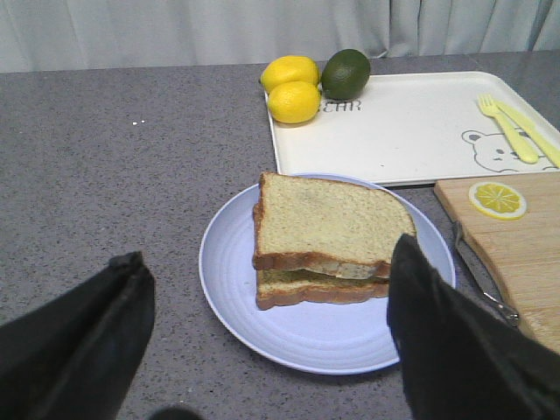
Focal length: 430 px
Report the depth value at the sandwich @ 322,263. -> The depth is 13.6 in.
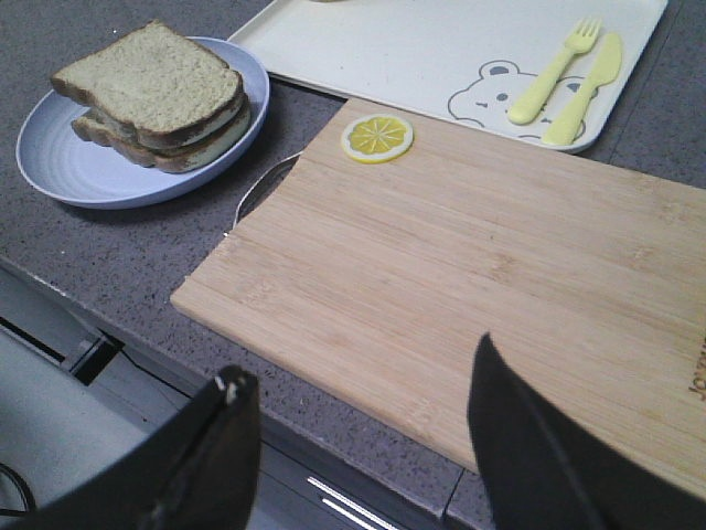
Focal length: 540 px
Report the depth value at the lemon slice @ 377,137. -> The depth is 17.1 in.
